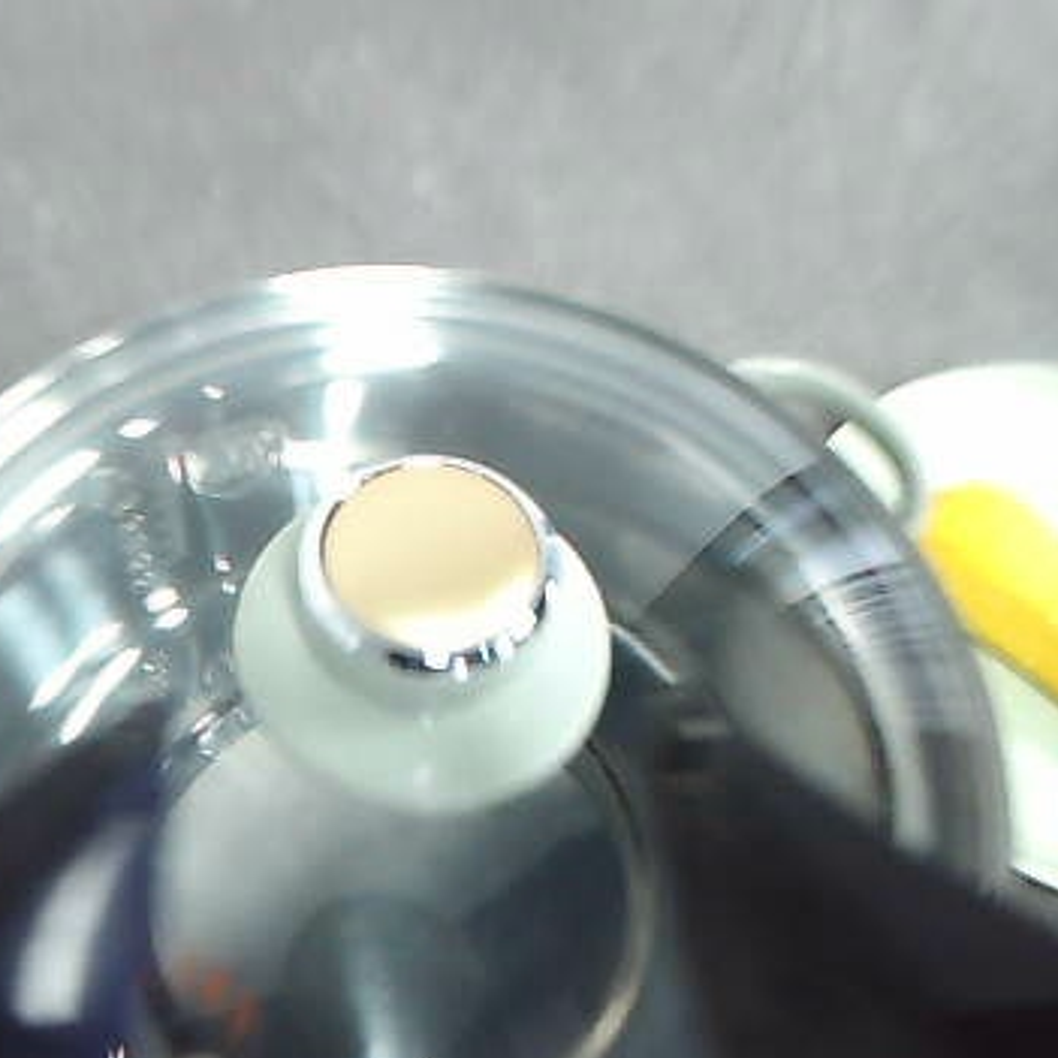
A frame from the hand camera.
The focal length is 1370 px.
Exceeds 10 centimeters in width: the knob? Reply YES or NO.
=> NO.
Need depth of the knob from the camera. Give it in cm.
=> 23.2
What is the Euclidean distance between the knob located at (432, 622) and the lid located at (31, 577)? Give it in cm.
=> 13.0
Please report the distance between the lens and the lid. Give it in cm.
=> 32.3
